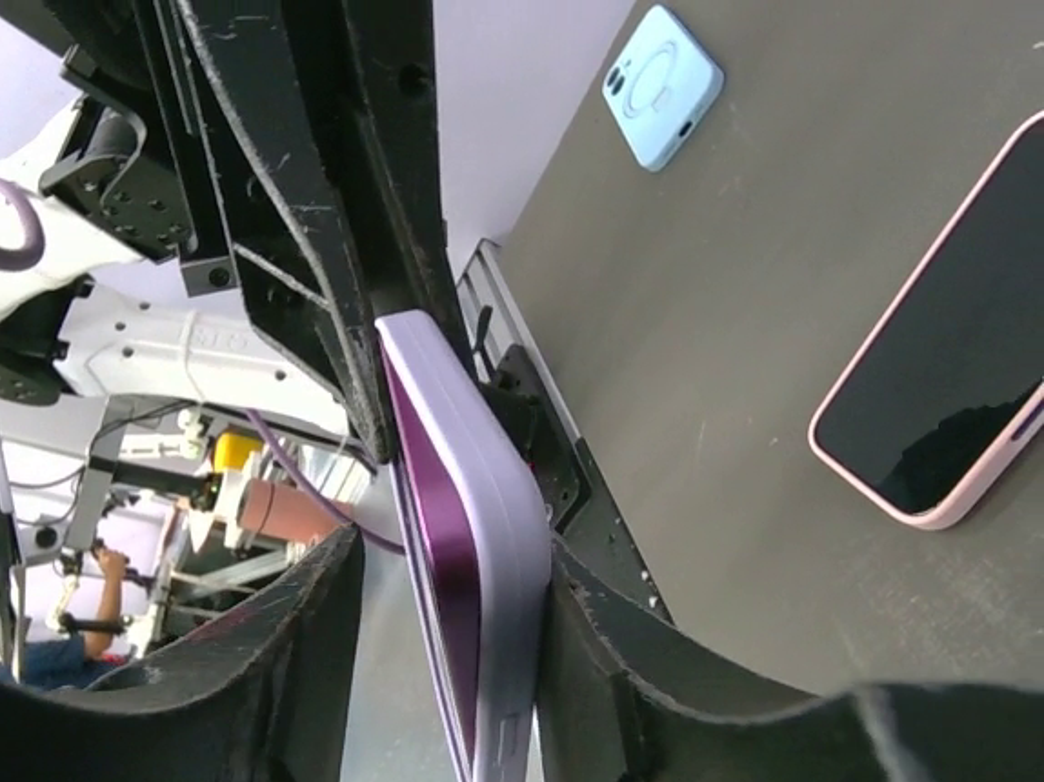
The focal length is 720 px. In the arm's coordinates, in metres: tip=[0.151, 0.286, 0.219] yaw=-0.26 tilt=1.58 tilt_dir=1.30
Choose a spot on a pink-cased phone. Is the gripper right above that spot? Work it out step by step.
Pink-cased phone: pixel (1026, 422)
Going straight down, the gripper lands at: (998, 711)
Error right in the picture ≈ 0.055 m
Error up in the picture ≈ 0.077 m
Picture right, in the arm's axes = (cos(yaw), sin(yaw)) = (cos(-0.26), sin(-0.26)) = (0.966, -0.257)
Picture up, in the arm's axes = (-sin(yaw), cos(yaw)) = (0.257, 0.966)
Move = error right × picture right + error up × picture up = 0.055 × (0.966, -0.257) + 0.077 × (0.257, 0.966) = (0.073, 0.060) m
Target = tip + move = (0.151, 0.286) + (0.073, 0.060) = (0.224, 0.346) m
Length of the move = √(0.073² + 0.060²) = 0.094 m
Lined up (within 0.02 m)? 0.094 ≥ 0.02, so no
